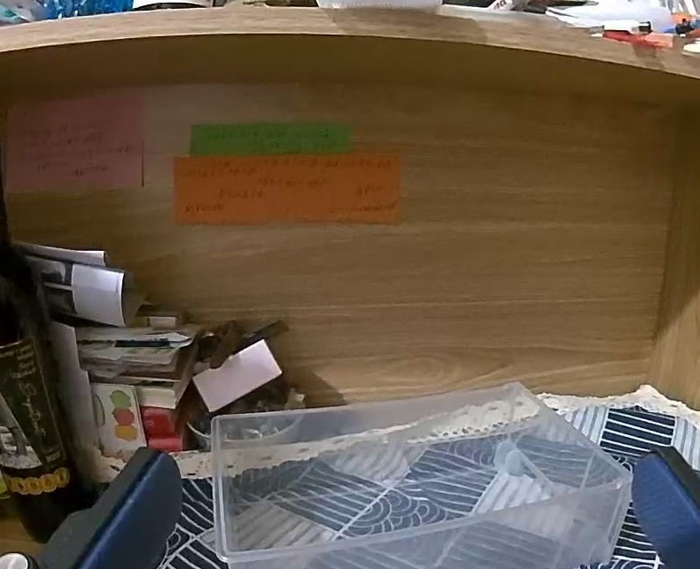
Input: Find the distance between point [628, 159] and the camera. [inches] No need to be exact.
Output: Maybe 20 in.
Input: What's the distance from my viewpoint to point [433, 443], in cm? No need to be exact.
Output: It's about 47 cm away.
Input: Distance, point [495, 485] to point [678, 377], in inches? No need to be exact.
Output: approx 11 in
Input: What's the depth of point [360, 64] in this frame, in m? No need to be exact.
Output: It's 0.36 m away.
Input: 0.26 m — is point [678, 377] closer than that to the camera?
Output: no
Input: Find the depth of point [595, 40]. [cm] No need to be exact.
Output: Roughly 27 cm.
